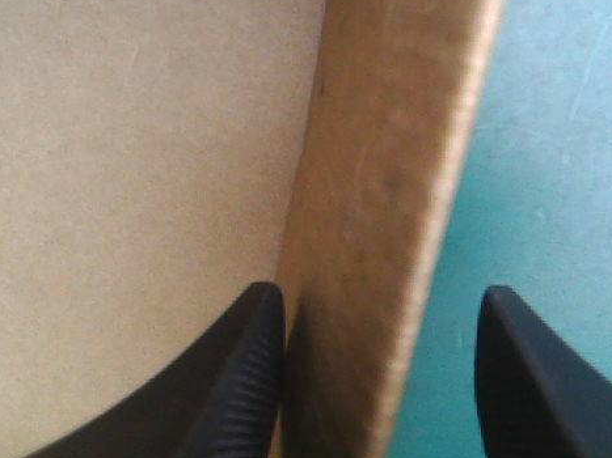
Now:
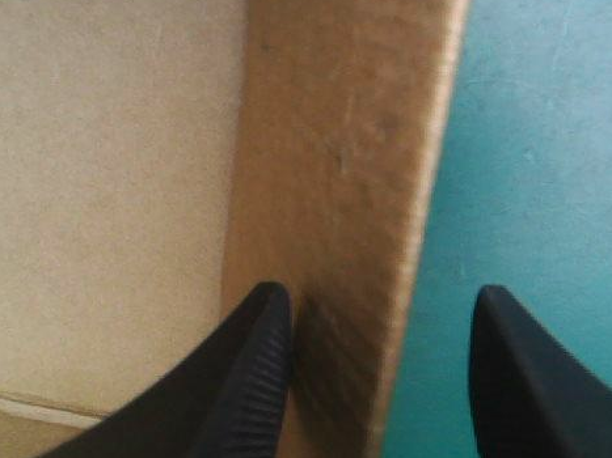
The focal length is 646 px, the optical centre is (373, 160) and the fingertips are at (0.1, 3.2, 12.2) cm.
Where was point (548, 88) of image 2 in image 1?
[564, 140]
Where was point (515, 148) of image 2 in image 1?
[525, 204]
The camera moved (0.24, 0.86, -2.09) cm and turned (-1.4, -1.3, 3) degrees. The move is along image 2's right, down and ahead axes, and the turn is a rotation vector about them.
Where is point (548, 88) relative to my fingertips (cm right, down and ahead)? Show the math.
In image 1: (564, 140)
Lens distortion: small
With the camera's turn undone = (564, 140) rotated by (1.4, 1.3, -3) degrees = (579, 114)
Parallax in x = 579 - 548 = 31 px
Pixels from centre = 579 - 373 = 206 px
Depth = (focal length * move right - pixels from centre * move ahead) / parallax = (646 * 0.24 - 206 * (-2.09)) / 31 = (155.04 - (-430.54)) / 31 = 585.58 / 31 = 18.9 cm
Right of the camera = (x - centre x) * depth / focal length = (548 - 373) * 18.9 / 646 = 5.1 cm
Down from the camera = (y - centre y) * depth / focal length = (88 - 160) * 18.9 / 646 = -2.1 cm
Offset = (right, down, depth) - fingertips = (5.1, -2.1, 18.9) - (0.1, 3.2, 12.2) = (5.0, -5.3, 6.7) cm
Is that point where the fingertips would close? no
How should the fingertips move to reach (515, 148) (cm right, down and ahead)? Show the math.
In image 1: (525, 204)
Lens distortion: small
With the camera's turn undone = (525, 204) rotated by (1.4, 1.3, -3) degrees = (542, 180)
Parallax in y = 180 - 148 = 32 px
Pixels from centre = 180 - 160 = 20 px
Depth = (focal length * move down - pixels from centre * move ahead) / parallax = (646 * 0.86 - 20 * (-2.09)) / 32 = (555.56 - (-41.8)) / 32 = 597.36 / 32 = 18.7 cm
Right of the camera = (x - centre x) * depth / focal length = (515 - 373) * 18.7 / 646 = 4.1 cm
Down from the camera = (y - centre y) * depth / focal length = (148 - 160) * 18.7 / 646 = -0.3 cm
Offset = (right, down, depth) - fingertips = (4.1, -0.3, 18.7) - (0.1, 3.2, 12.2) = (4.0, -3.5, 6.5) cm
Is that point where the fingertips would close? no
